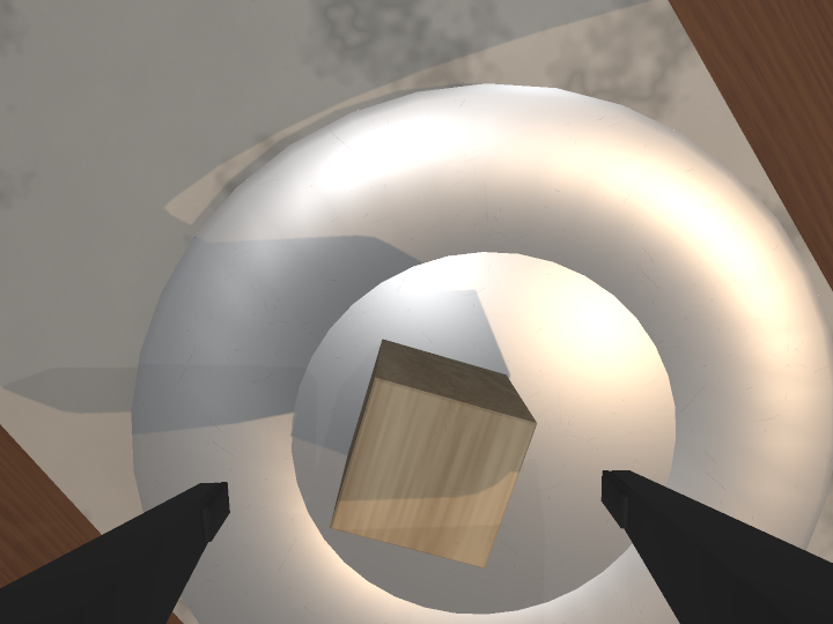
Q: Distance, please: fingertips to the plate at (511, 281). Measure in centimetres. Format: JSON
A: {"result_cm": 8.1}
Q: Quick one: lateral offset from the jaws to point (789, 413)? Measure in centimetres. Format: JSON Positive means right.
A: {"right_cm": 13.4}
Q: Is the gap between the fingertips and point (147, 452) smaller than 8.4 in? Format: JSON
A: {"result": true}
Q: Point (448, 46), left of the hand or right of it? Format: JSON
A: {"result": "right"}
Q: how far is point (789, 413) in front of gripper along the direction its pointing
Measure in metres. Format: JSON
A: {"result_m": 0.045}
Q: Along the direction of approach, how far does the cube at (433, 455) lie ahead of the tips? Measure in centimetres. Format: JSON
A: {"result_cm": 0.6}
